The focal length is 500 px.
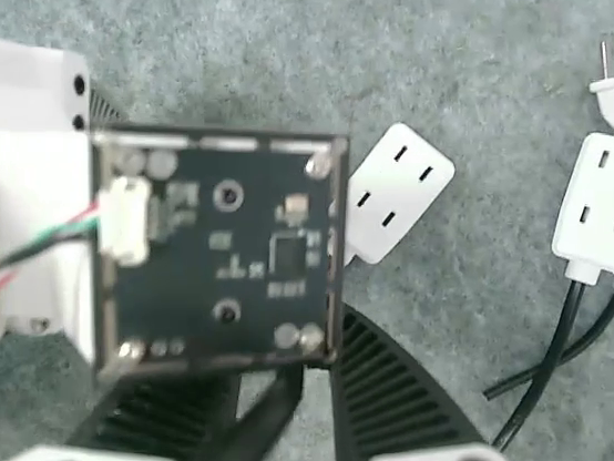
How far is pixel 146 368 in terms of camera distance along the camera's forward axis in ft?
0.28

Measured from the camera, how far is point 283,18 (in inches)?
8.41

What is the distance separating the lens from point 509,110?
21.5 centimetres

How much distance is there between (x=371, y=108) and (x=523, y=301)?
0.11 meters

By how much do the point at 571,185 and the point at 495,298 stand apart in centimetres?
5.5

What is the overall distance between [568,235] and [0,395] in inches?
9.50

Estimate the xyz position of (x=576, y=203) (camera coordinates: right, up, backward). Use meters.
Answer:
(0.106, 0.011, -0.199)

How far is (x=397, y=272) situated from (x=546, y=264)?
0.06 metres

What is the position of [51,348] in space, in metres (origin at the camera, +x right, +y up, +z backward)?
(-0.107, -0.049, -0.212)

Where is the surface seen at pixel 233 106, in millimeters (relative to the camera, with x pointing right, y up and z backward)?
(-31, 53, -213)

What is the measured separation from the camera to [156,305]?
0.280 feet

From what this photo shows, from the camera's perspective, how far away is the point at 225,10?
8.38 inches

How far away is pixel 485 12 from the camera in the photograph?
0.702 feet

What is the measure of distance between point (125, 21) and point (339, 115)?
0.10 metres

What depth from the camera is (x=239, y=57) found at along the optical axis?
0.21 metres

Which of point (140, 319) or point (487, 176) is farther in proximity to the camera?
point (487, 176)

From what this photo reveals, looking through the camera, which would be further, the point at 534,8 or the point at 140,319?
the point at 534,8

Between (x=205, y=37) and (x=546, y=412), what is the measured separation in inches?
8.56

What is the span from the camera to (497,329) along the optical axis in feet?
0.71

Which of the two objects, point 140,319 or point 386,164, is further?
point 386,164

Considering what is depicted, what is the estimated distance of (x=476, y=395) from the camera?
21.9 cm
